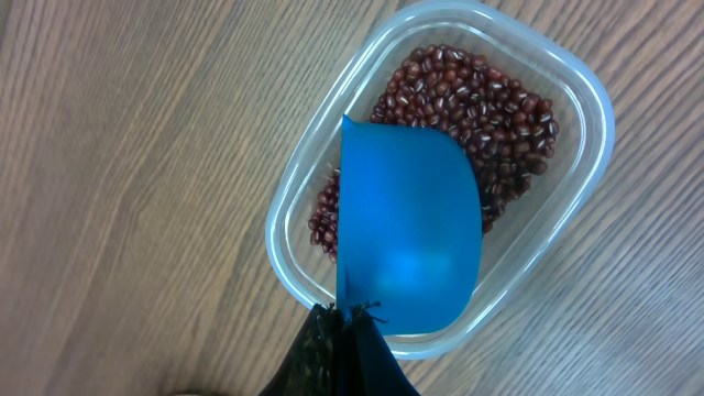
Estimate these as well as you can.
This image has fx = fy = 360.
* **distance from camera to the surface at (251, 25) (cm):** 24
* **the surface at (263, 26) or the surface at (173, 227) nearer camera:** surface at (263, 26)
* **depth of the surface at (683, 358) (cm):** 22
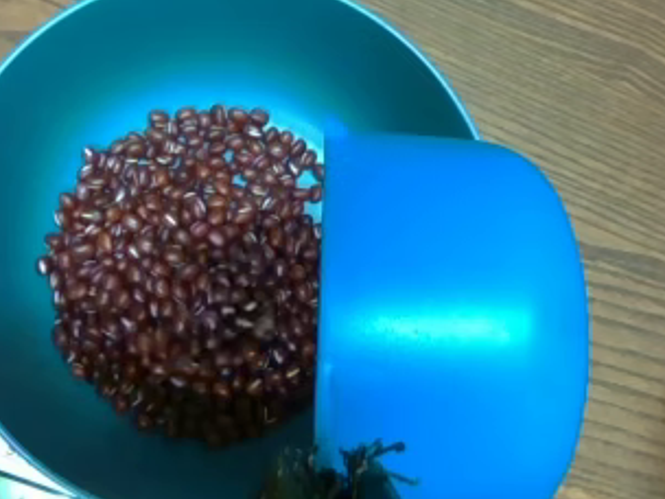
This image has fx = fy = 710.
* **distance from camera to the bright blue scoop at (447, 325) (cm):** 11
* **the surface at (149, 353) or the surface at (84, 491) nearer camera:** surface at (84, 491)
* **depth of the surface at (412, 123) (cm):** 25
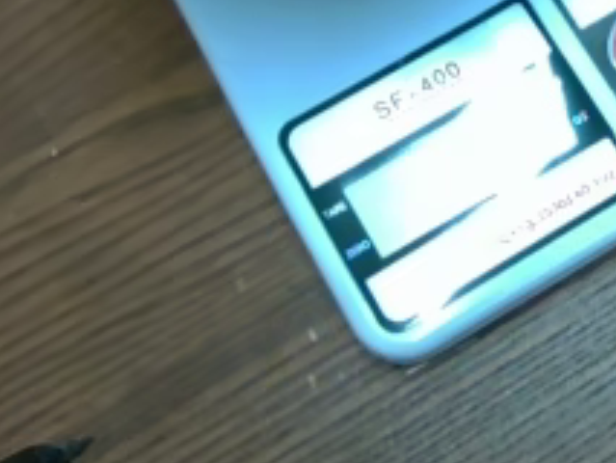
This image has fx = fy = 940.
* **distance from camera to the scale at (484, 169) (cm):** 21
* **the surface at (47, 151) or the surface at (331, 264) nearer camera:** surface at (331, 264)
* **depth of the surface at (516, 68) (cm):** 22
